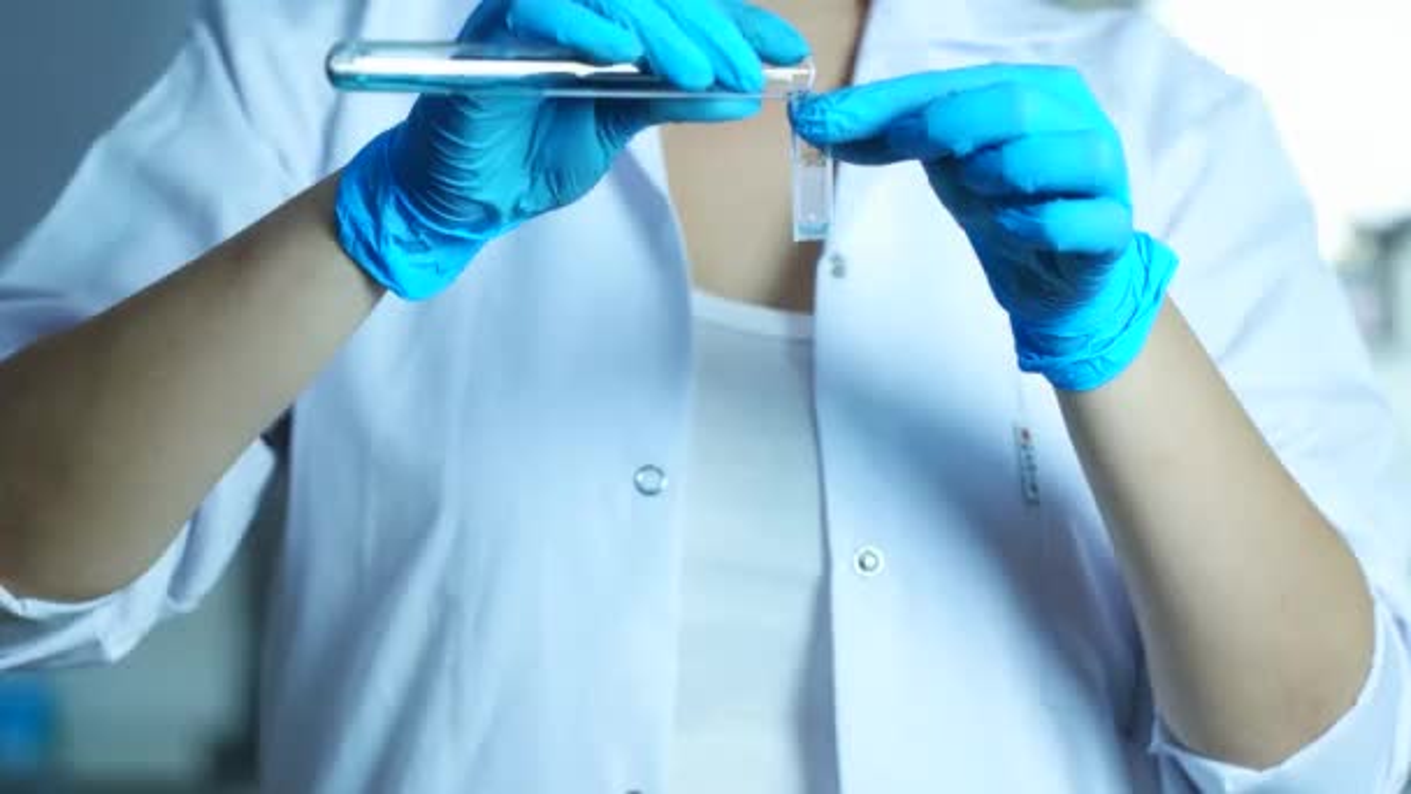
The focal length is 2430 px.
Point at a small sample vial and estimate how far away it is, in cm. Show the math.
Position in the image: (811, 191)
Endpoints: (808, 142), (813, 240)
Apparent size = √((813 − 808)² + (240 − 142)²) = 98 px
Real size ≈ 3.4 cm
Depth = focal length × real size / apparent size = 2430 × 3.4 / 98 = 84.3 cm
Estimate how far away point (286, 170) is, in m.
0.924
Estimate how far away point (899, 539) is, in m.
0.891
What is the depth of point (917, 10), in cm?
100.0
